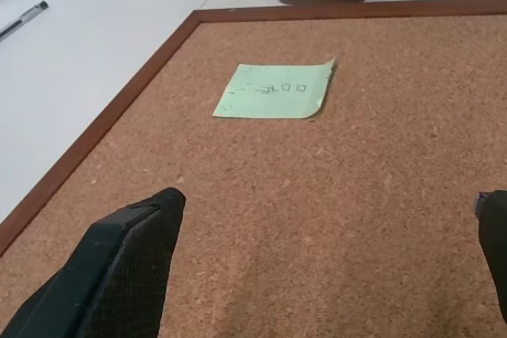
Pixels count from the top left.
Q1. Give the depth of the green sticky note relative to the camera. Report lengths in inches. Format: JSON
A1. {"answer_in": 10.8}

